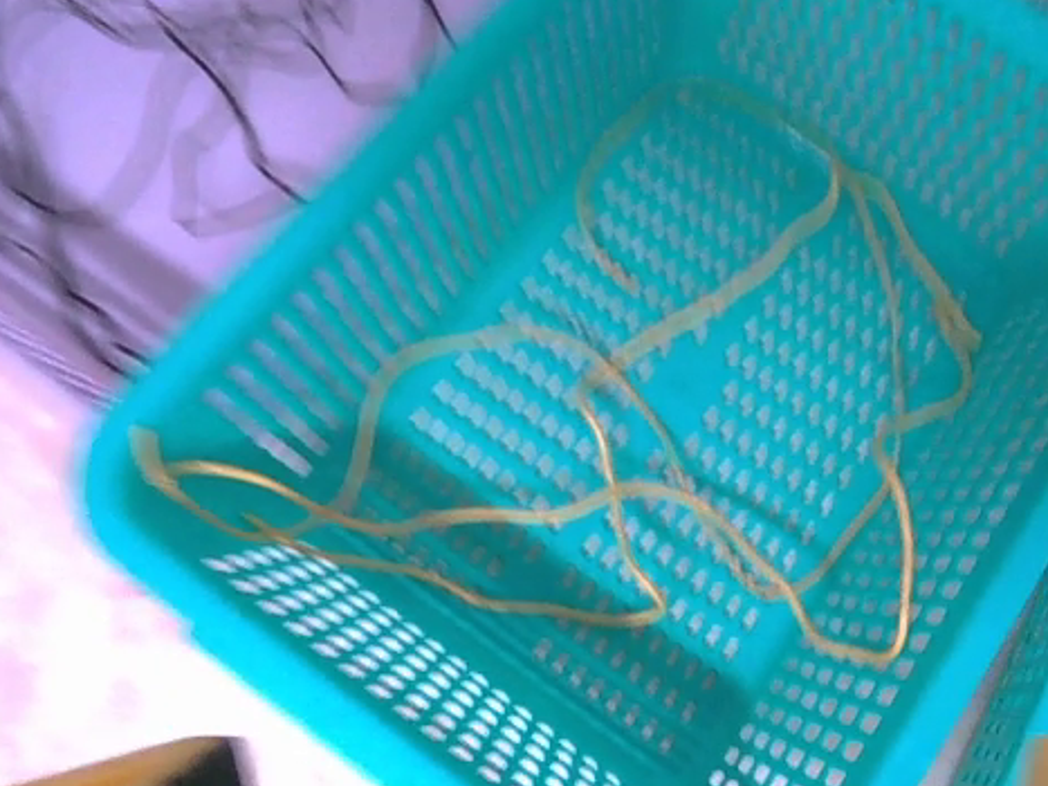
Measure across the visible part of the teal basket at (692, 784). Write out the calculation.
True span ≈ 25.9 cm
Edges: (365, 148), (1012, 620)
Span in pixels = √((1012 - 365)² + (620 - 148)²) = 801 px
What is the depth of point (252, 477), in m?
0.296
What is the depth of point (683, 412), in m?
0.387
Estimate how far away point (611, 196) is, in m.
0.405
